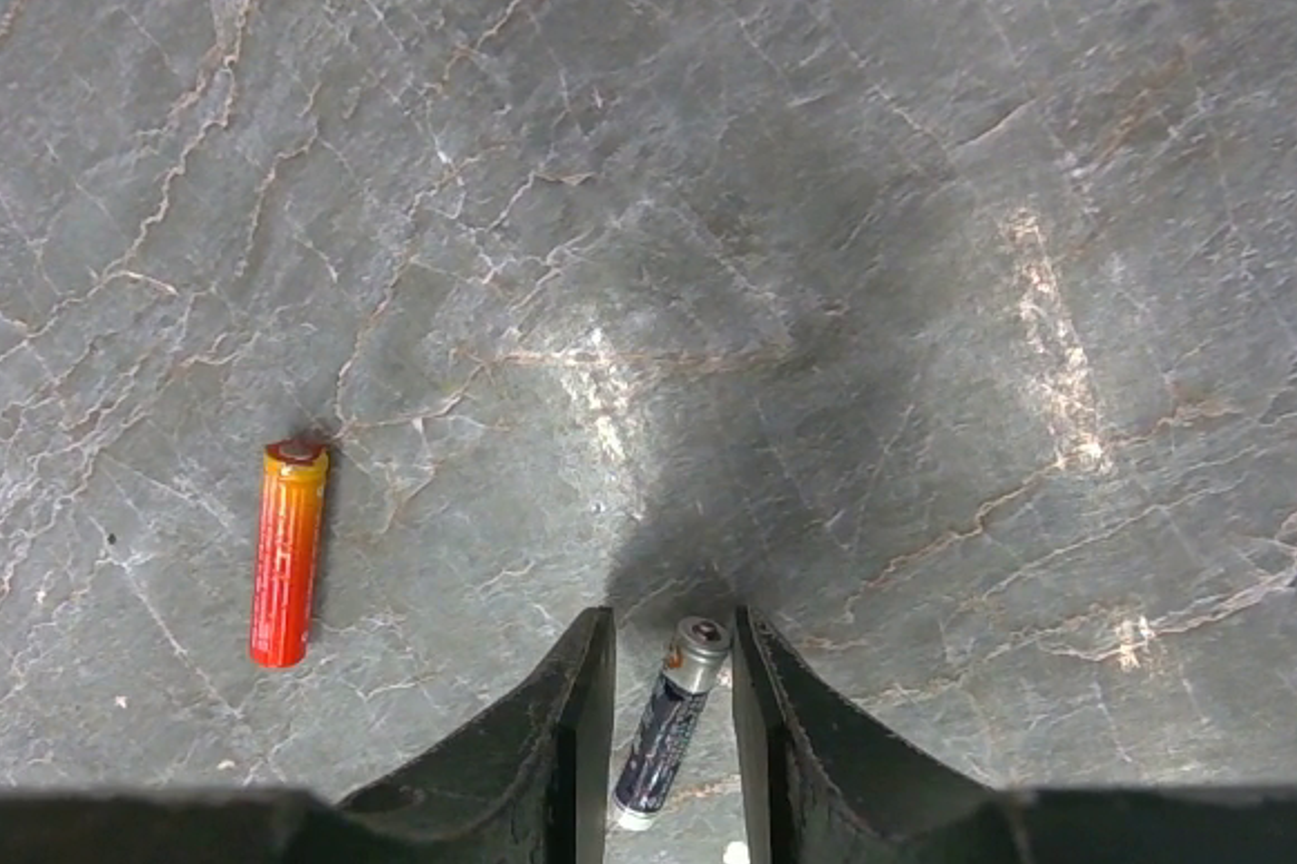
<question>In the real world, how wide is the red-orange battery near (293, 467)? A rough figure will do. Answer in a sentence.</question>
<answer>The physical width of the red-orange battery near (293, 467) comes out to 1 centimeter.</answer>
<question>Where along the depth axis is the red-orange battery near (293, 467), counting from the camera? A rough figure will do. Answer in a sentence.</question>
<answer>From the look of it, the red-orange battery near (293, 467) is 15 centimeters from the camera.</answer>
